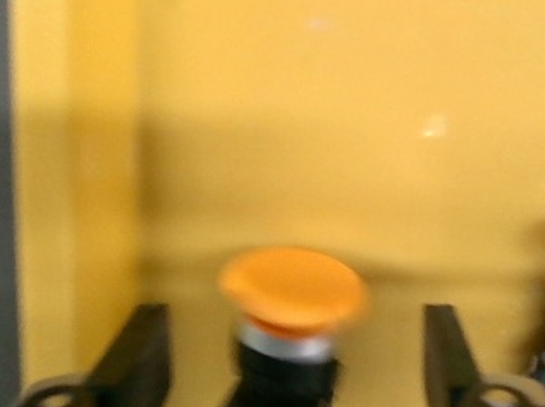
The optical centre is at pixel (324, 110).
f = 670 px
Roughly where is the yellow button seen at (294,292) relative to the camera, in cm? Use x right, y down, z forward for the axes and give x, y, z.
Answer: (-0.8, 5.0, 18.4)
